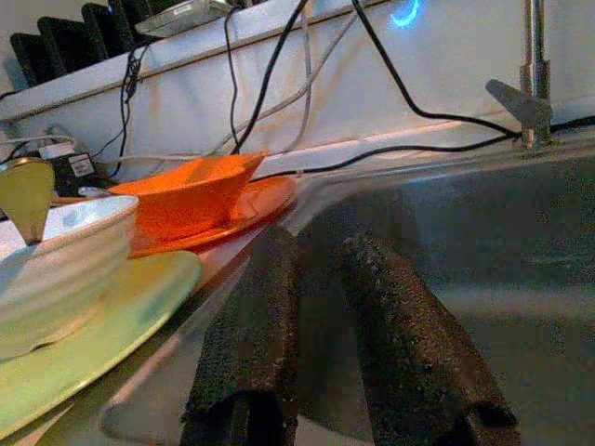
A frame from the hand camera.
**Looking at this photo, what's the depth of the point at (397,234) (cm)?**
43.6 cm or so.

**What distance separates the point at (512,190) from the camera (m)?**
0.396 m, roughly.

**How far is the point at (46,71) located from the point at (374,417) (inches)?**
Close to 35.1 in.

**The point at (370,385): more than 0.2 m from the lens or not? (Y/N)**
N

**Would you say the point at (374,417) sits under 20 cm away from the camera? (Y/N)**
Y

